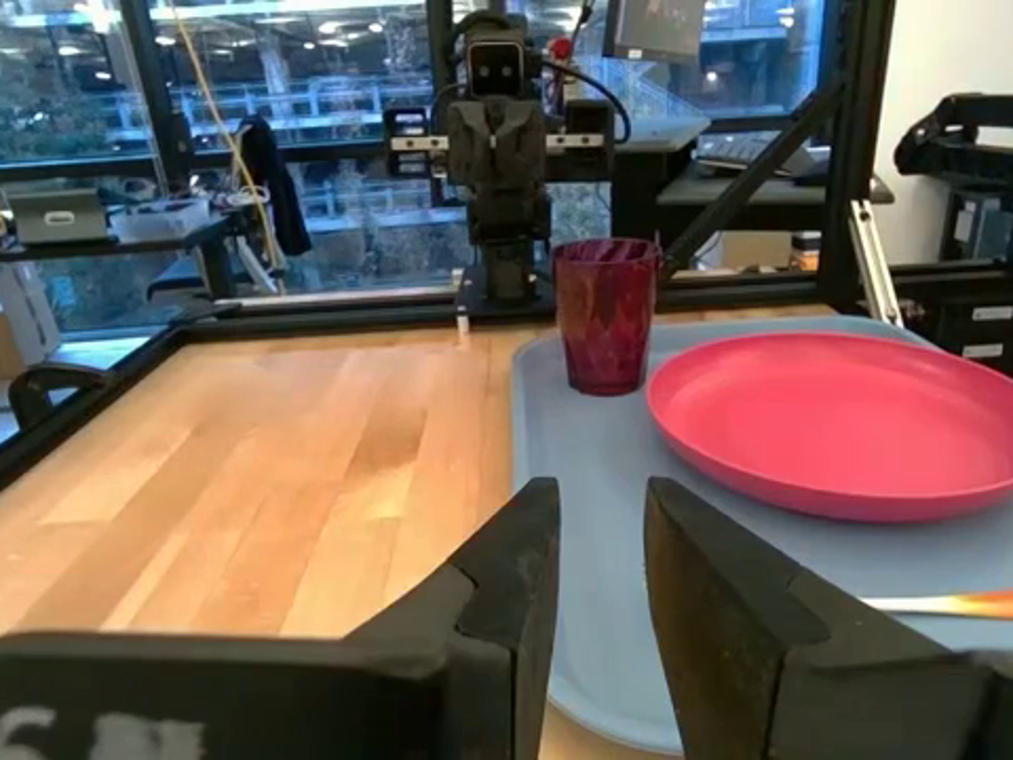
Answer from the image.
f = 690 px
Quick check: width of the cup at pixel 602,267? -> Close to 2.9 inches.
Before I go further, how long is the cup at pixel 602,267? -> I'd say 5.2 inches.
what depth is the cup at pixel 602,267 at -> Close to 20.4 inches.
